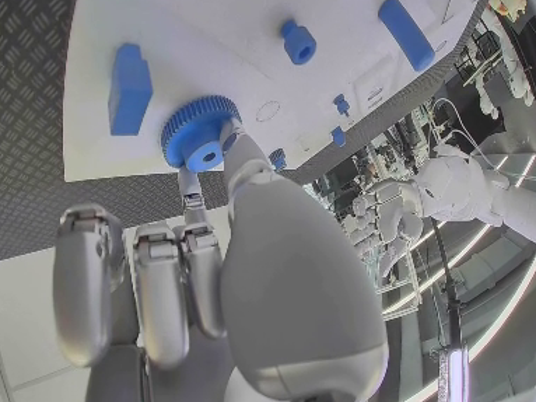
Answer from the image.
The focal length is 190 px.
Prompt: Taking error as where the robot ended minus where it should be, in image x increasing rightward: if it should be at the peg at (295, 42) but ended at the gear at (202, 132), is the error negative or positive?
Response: negative

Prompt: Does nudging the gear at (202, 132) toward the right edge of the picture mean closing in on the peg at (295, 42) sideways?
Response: yes

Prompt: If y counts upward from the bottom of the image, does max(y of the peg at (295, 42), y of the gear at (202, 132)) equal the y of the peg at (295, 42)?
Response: yes

